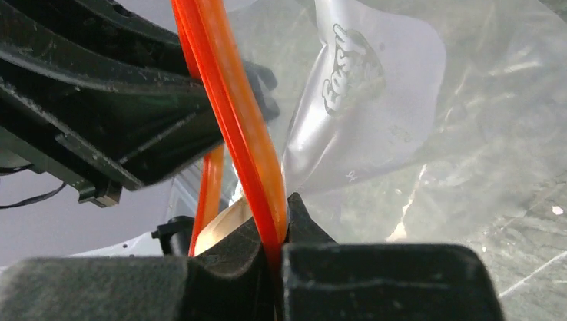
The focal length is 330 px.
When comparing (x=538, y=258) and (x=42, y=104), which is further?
(x=538, y=258)

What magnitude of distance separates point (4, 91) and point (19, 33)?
0.024 m

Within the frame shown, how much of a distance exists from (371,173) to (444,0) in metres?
0.196

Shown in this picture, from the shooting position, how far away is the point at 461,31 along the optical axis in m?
0.318

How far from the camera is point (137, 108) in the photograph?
153 mm

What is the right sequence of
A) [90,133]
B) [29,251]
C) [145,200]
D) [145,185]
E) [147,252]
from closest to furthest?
[90,133], [145,185], [147,252], [29,251], [145,200]

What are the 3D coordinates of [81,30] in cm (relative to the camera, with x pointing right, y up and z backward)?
(-8.3, 5.3, -13.8)

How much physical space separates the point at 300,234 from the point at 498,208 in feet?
0.909

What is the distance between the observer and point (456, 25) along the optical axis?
0.321m

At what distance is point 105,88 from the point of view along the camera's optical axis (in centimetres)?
12.9

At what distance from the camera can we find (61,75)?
120 mm

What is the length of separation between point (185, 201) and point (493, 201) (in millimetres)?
608

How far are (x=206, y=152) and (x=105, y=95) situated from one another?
0.054 m

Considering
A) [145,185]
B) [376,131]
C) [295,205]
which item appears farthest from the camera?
[376,131]

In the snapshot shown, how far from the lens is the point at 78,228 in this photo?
0.694m

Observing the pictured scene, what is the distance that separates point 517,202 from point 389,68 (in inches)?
6.97

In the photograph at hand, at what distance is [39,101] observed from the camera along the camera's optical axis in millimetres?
130

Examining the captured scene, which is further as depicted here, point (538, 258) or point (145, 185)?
point (538, 258)

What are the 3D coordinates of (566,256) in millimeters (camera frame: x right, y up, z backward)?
(226, -77, -255)

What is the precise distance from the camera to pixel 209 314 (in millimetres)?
41

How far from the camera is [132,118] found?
0.511 ft

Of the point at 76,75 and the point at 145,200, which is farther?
the point at 145,200

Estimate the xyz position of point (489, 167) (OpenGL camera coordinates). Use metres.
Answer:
(0.190, -0.006, -0.297)
